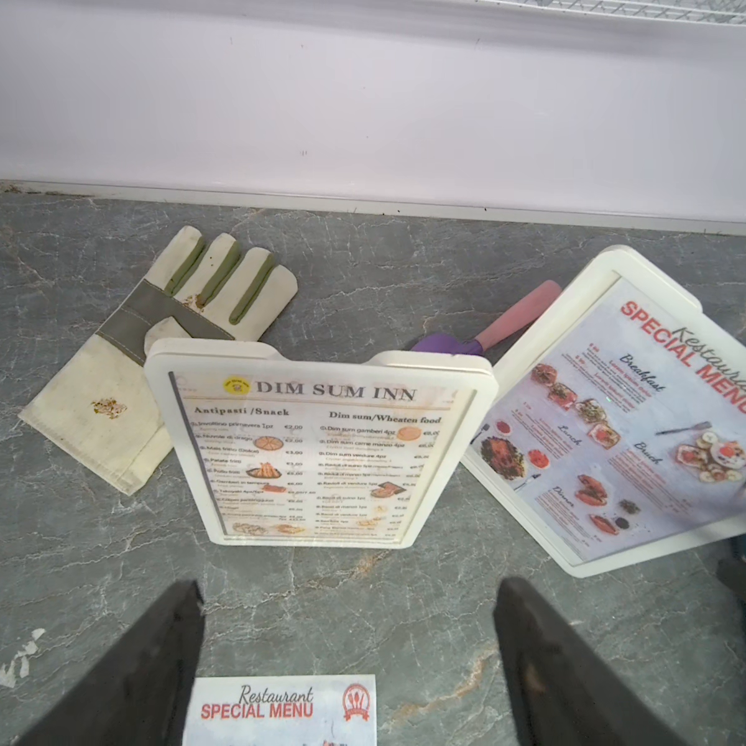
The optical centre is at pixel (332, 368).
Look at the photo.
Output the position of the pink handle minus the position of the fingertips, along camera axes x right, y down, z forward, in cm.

(19.7, -11.2, 34.6)

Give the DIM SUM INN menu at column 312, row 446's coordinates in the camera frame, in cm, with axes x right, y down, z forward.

(-1.6, 4.3, 24.2)

